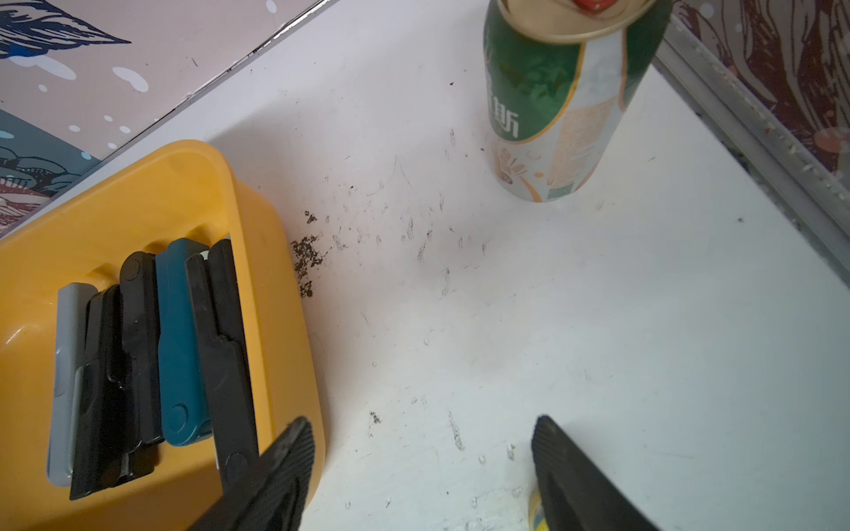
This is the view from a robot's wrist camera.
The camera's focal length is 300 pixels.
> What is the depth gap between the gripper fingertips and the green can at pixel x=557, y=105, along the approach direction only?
6.4 cm
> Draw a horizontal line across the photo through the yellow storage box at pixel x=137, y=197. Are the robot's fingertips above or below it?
below
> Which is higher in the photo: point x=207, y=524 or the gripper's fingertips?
the gripper's fingertips
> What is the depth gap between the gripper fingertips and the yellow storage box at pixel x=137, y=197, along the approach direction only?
14.7 cm
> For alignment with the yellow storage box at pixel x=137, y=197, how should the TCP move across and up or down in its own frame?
left: 20.8 cm; up: 3.0 cm
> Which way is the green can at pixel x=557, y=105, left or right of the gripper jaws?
right
